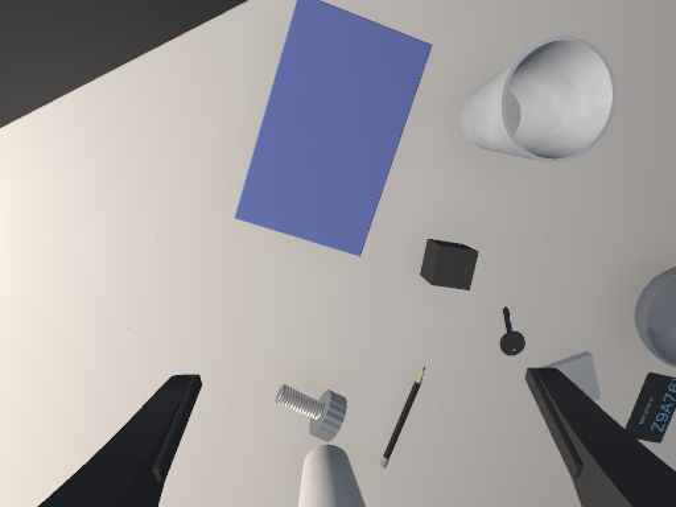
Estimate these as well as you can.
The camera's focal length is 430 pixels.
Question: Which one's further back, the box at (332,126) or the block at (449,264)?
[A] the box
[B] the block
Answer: B

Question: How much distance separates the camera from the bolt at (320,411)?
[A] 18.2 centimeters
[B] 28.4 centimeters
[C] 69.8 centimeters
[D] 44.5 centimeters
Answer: D

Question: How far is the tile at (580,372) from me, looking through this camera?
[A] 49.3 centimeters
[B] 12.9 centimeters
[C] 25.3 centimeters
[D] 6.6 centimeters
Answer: A

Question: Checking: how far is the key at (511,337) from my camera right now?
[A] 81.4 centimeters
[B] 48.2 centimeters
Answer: B

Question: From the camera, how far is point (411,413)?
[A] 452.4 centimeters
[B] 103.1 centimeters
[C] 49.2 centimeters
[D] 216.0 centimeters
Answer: C

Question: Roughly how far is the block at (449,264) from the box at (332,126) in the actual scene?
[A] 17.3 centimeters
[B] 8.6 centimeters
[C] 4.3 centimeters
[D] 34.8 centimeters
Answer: A

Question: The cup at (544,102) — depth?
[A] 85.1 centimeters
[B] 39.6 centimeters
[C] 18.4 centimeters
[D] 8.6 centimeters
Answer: B

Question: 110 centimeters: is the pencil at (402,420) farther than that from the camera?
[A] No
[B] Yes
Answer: A

